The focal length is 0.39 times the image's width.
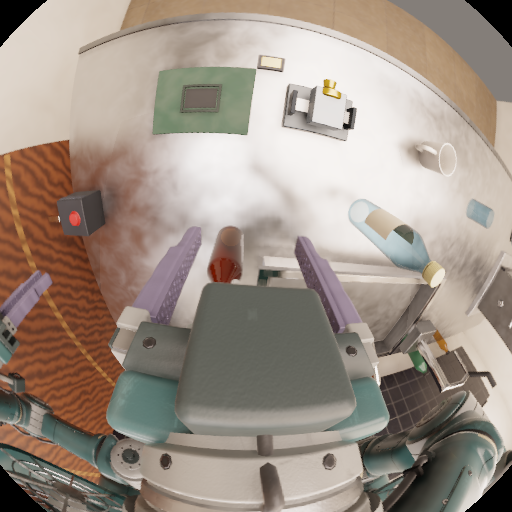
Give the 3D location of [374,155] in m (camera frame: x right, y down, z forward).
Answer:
(0.261, -0.221, 0.345)

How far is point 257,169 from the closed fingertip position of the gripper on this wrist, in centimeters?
25.2

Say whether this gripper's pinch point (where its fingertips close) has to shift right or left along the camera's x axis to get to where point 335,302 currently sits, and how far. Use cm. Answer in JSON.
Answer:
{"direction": "right", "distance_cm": 4.7}

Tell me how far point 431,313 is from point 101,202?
132.2 cm

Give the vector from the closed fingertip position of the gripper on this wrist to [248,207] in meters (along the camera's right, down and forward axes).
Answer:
(-0.010, -0.087, 0.238)

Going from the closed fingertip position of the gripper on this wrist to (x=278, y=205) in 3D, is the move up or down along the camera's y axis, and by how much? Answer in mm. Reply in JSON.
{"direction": "up", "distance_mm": 92}

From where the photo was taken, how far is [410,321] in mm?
579

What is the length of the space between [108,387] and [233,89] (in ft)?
3.789

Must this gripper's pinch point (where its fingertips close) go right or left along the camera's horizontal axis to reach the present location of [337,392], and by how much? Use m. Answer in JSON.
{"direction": "right", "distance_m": 0.020}

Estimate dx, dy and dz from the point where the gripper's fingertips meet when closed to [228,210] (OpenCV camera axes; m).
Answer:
(-0.052, -0.082, 0.240)

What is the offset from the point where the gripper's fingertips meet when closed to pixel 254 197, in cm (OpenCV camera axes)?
(0.3, -10.6, 22.7)

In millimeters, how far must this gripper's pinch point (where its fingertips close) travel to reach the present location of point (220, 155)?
263

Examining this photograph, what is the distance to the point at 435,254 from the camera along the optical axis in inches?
19.25

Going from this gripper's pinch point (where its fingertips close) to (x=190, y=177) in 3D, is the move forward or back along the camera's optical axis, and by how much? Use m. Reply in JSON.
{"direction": "forward", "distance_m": 0.199}

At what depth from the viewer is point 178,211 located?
0.403m

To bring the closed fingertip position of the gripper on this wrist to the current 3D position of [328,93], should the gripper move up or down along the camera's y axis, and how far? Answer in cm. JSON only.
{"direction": "up", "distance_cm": 24.2}

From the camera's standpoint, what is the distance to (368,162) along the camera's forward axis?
35.4cm

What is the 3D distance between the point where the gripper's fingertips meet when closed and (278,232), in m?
0.279

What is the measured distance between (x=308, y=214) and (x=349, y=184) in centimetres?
11.6

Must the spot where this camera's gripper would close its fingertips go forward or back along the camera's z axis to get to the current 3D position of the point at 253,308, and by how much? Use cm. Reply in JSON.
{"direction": "back", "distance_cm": 12.5}
